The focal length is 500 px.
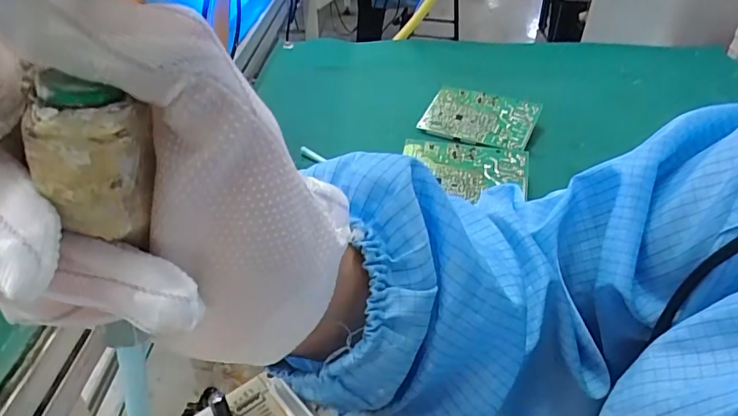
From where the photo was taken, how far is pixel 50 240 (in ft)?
0.349

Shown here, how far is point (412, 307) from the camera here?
174mm

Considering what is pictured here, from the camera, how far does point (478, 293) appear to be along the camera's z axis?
0.624 feet

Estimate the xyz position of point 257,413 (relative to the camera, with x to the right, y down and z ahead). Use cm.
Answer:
(-4.4, 8.1, 19.7)

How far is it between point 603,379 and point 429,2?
2.592ft

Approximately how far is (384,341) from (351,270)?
2.7 centimetres

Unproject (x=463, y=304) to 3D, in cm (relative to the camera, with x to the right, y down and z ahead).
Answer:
(3.6, 3.6, 19.0)

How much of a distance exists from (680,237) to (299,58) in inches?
29.98

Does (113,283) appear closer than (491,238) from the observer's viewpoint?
Yes

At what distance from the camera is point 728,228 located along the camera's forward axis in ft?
0.680

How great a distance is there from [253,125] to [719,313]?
19.2 cm

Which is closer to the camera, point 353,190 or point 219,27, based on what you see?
point 353,190

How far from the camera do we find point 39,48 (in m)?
0.099

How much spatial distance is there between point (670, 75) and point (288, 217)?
897 mm

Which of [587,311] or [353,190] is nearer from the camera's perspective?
[353,190]

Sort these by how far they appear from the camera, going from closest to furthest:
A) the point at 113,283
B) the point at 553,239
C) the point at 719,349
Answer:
the point at 113,283 → the point at 719,349 → the point at 553,239

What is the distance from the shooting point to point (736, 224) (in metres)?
0.204

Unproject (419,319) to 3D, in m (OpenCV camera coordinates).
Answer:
(0.018, 0.039, 0.177)

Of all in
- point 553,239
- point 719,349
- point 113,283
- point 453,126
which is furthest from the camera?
point 453,126

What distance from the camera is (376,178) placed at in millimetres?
185

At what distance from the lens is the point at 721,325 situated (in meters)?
0.196

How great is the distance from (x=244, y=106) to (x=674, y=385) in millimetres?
196

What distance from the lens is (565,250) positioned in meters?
0.278
